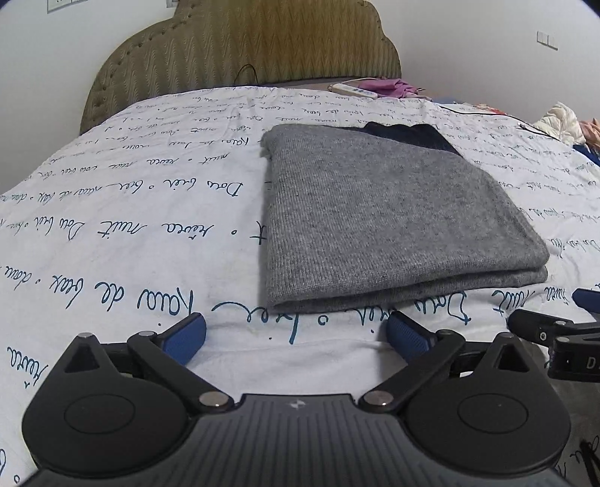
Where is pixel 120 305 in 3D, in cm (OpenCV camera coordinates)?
(-10.4, 3.4, 14.2)

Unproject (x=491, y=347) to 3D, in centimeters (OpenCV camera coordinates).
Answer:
(6.7, 3.4, 7.5)

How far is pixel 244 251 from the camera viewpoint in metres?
0.179

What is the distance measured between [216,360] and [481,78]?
2.174 metres

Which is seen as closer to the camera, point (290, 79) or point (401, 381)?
point (401, 381)

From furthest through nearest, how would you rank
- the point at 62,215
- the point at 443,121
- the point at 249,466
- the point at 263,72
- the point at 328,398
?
the point at 263,72, the point at 443,121, the point at 62,215, the point at 328,398, the point at 249,466

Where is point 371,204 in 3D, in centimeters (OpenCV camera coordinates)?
(5.4, -3.2, 19.4)

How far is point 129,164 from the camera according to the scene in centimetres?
30.8

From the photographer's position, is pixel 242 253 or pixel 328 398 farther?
pixel 242 253

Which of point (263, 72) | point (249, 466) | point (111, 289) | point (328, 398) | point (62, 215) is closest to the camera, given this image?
point (249, 466)

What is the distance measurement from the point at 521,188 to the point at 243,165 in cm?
37.4

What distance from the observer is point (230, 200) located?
230 mm

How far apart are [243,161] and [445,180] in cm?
20.7

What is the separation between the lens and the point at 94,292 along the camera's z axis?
0.482 feet

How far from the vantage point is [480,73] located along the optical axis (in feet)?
4.376

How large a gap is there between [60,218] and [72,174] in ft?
0.442

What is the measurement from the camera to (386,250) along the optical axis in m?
0.156

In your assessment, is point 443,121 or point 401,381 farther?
point 443,121

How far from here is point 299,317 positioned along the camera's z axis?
0.460 feet

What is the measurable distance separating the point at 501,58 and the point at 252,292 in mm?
2167

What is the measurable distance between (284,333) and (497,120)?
869 mm

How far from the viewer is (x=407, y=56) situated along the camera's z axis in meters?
1.636

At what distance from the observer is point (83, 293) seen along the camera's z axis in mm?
145
